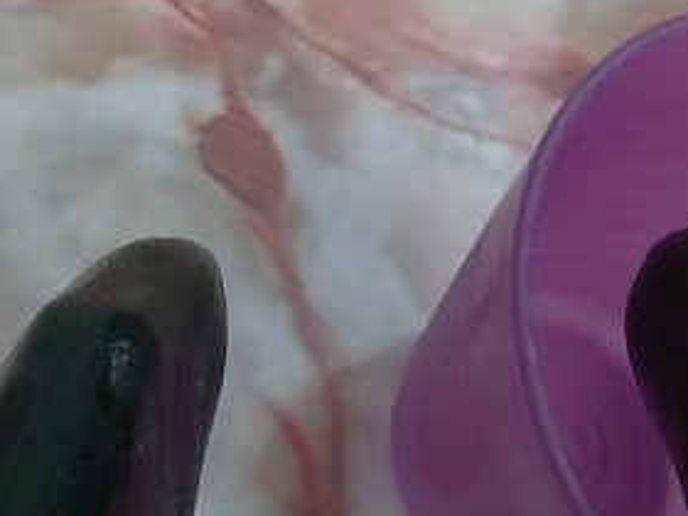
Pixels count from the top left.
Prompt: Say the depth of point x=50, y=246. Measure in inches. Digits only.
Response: 6.5

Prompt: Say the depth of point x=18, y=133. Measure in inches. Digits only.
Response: 6.7

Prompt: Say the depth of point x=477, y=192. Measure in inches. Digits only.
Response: 7.4

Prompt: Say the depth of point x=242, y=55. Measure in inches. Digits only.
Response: 7.3

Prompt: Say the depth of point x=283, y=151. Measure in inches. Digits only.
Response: 7.1

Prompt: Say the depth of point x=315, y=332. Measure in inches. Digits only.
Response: 6.7

